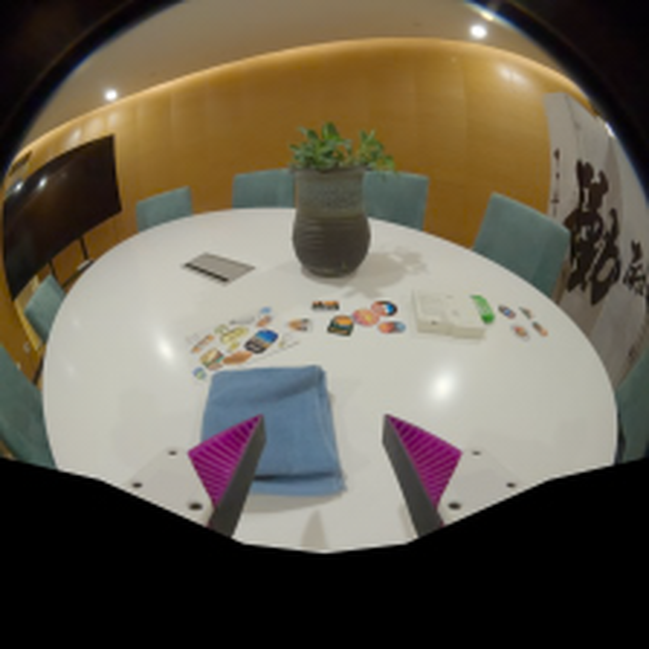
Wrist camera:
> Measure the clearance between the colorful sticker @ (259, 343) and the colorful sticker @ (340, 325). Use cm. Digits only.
9.8
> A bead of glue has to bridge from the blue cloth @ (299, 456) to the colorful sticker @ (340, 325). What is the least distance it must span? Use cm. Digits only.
13.6
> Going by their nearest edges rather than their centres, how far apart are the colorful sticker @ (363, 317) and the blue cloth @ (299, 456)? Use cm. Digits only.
18.3
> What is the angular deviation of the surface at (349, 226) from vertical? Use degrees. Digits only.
15
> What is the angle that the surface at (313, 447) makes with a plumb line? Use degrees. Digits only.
84
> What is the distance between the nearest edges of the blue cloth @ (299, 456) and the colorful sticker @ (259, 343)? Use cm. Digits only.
9.9
